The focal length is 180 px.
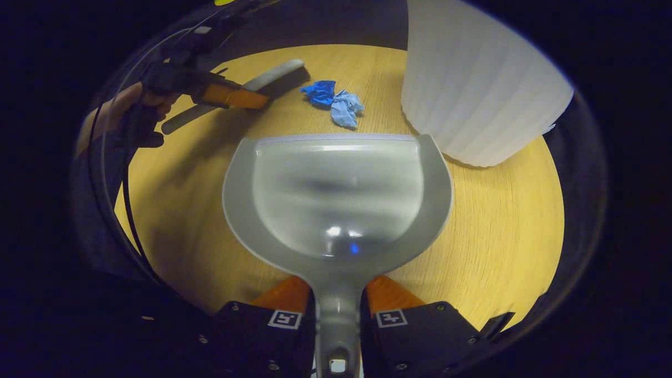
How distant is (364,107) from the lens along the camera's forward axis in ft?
0.720

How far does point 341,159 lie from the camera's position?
17.7cm

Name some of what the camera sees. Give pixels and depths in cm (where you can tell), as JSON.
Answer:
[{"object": "white ribbed garbage bin", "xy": [477, 81]}, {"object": "pale blue scrap", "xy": [346, 110], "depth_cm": 19.2}, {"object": "broom", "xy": [260, 84], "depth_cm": 19.7}, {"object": "dark blue scrap", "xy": [321, 91], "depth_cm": 20.2}, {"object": "grey dustpan", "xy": [338, 191], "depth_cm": 16.5}]

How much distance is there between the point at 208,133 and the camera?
9.23 inches

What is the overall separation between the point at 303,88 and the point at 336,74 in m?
0.097

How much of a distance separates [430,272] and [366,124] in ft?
0.662

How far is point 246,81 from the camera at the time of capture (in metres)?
0.289

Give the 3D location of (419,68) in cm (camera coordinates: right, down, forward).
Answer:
(7.9, -13.1, 11.8)

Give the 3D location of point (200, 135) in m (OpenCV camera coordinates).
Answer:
(-0.243, -0.109, 0.237)

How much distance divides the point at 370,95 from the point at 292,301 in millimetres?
285

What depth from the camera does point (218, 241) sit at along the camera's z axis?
16.3 cm

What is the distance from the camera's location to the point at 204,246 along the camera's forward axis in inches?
6.35

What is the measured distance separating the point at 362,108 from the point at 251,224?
0.627 ft

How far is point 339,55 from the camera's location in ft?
0.970

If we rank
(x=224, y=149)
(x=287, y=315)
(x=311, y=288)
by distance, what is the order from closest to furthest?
(x=287, y=315) < (x=311, y=288) < (x=224, y=149)

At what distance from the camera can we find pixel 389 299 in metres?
0.084

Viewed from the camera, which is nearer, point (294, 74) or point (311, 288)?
point (311, 288)

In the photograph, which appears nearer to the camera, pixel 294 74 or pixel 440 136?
pixel 440 136
